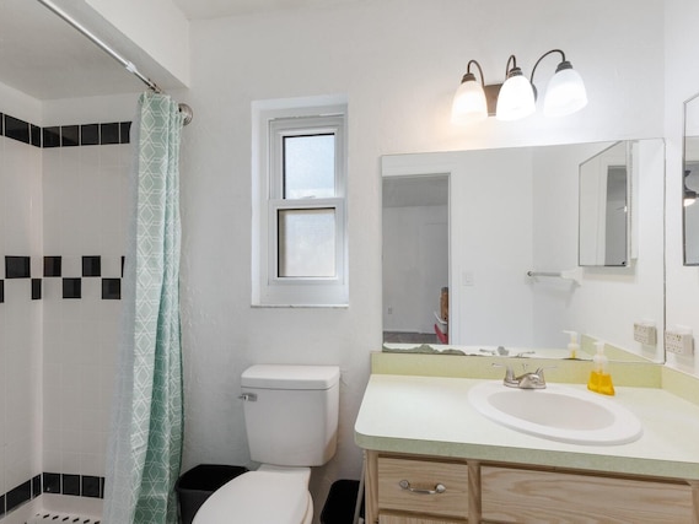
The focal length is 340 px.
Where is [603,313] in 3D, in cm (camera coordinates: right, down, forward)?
(97, 20, 129)

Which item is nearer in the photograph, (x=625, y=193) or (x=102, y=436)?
(x=625, y=193)

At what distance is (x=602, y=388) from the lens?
118 cm

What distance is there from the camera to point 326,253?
165 centimetres

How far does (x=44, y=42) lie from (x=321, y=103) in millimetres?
1063

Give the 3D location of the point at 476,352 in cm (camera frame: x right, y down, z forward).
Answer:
(51, 36, 136)

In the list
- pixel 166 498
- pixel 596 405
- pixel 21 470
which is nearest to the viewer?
pixel 596 405

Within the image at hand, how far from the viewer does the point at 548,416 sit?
46.3 inches

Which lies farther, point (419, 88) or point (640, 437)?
point (419, 88)

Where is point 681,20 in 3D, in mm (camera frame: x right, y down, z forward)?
(1159, -846, 1186)

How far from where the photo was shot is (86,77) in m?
1.51

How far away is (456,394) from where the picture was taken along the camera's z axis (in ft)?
3.92

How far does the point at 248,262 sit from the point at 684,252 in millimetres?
1616

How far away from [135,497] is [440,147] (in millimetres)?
1728

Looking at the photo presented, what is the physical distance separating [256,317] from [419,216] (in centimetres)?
84

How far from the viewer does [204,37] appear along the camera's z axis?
1539 millimetres

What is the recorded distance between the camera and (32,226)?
165cm

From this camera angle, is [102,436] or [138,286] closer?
[138,286]

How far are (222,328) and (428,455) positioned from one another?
1027mm

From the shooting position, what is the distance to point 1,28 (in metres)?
1.20

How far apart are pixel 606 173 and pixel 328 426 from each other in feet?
4.76

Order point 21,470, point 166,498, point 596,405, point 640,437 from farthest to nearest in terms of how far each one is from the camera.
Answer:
point 21,470
point 166,498
point 596,405
point 640,437

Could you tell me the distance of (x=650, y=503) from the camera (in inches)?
31.8
